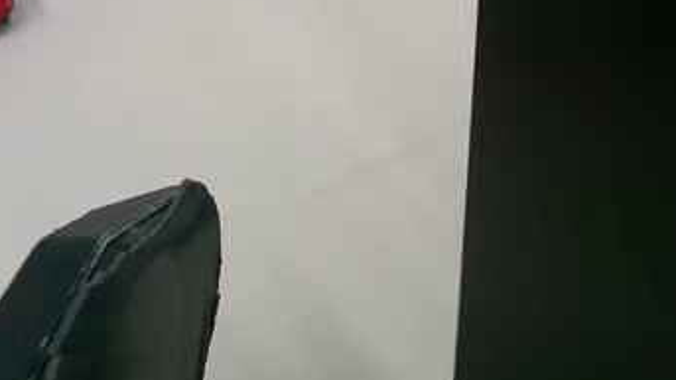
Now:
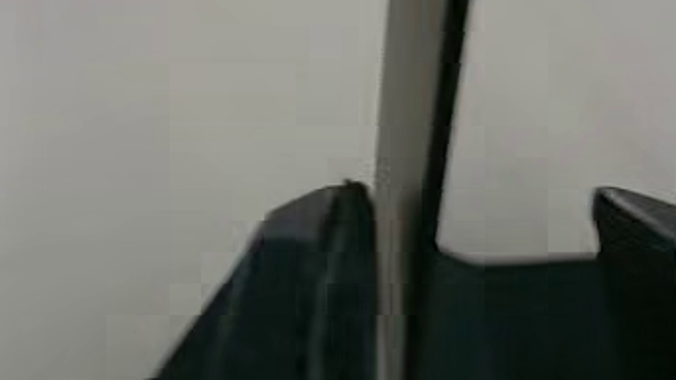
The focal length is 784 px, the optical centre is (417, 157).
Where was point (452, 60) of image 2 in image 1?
moved
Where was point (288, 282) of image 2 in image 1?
on the gripper
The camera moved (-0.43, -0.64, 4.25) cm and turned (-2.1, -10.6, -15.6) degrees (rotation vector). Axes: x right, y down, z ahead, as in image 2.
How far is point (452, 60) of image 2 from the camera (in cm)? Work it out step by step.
In image 1: it moved, so can't triangulate
Depth by eye ≈ 6.5 cm
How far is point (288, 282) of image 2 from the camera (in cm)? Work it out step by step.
In image 1: it moves with the camera, so can't triangulate
Depth by eye ≈ 6.8 cm
